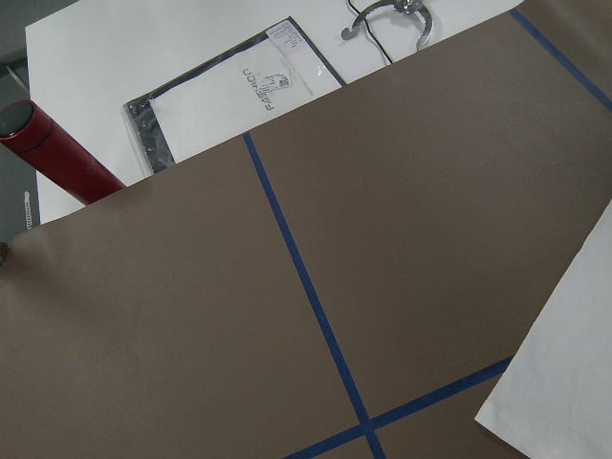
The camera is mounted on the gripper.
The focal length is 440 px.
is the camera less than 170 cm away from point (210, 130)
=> Yes.
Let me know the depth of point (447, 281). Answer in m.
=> 0.463
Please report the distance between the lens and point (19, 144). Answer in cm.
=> 55.4
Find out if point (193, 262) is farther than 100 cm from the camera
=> No.
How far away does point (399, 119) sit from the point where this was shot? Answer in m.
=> 0.566
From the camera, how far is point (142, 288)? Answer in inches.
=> 21.3
